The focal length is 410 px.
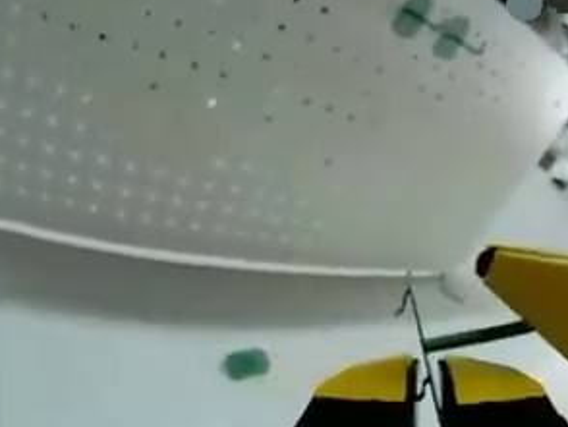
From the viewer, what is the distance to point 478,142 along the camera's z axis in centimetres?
43.6

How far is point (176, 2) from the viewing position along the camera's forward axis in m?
0.261

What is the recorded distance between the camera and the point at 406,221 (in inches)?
19.50

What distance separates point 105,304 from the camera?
34.7 centimetres

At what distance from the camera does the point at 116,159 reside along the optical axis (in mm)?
333

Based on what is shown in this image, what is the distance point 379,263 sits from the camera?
538 millimetres

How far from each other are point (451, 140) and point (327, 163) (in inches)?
5.75

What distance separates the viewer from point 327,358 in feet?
1.329

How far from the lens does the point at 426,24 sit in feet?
1.038

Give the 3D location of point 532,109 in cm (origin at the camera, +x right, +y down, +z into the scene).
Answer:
(30.2, -12.8, 42.8)

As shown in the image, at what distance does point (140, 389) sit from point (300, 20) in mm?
315

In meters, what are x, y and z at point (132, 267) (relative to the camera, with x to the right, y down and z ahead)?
(-0.156, 0.056, 0.393)

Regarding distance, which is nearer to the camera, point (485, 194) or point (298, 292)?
point (298, 292)

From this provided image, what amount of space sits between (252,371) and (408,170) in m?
0.268

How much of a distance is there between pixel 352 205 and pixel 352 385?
363 millimetres

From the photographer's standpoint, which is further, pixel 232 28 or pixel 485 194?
pixel 485 194

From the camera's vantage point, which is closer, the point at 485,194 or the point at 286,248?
the point at 286,248

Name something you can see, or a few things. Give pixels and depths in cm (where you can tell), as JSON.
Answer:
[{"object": "loose green clip", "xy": [246, 362], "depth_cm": 35.3}, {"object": "thin wire hook", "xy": [420, 335]}, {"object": "dark rod", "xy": [466, 335]}, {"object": "white table", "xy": [31, 348]}, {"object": "white perforated mounting plate", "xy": [186, 78], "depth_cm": 30.3}]
